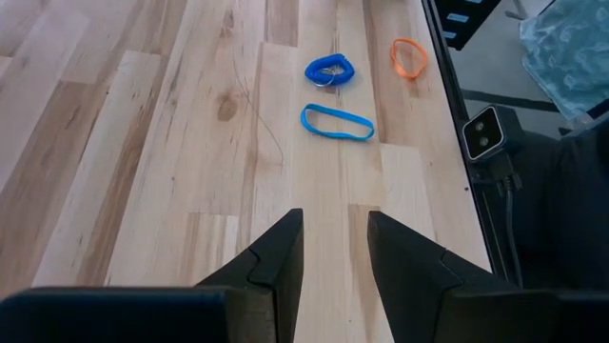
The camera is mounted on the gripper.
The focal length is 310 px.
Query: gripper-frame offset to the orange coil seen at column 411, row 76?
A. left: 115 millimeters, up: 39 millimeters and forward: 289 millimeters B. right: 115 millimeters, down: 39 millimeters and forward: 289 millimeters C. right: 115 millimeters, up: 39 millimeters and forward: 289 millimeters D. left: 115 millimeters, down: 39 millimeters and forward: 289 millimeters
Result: C
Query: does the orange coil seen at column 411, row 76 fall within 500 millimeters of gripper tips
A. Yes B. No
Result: A
